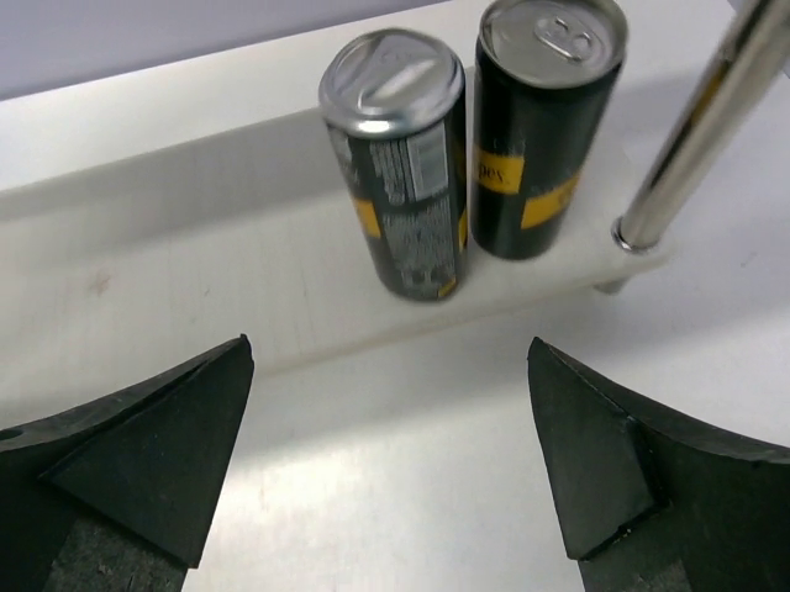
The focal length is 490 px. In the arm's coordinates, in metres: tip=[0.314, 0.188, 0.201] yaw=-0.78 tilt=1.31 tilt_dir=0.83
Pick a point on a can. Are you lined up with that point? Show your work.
Can: at (549, 56)
Spot straight below the gripper: (434, 443)
Error right in the picture ≈ 0.060 m
Error up in the picture ≈ 0.110 m
Picture right, in the arm's axes = (cos(yaw), sin(yaw)) = (cos(-0.78), sin(-0.78)) = (0.711, -0.703)
Picture up, in the arm's axes = (-sin(yaw), cos(yaw)) = (0.703, 0.711)
Move = error right × picture right + error up × picture up = 0.060 × (0.711, -0.703) + 0.110 × (0.703, 0.711) = (0.120, 0.036) m
Target = tip + move = (0.314, 0.188) + (0.120, 0.036) = (0.434, 0.224) m
Distance to move = √(0.120² + 0.036²) = 0.125 m
Lined up (within 0.02 m)? 0.125 ≥ 0.02, so no
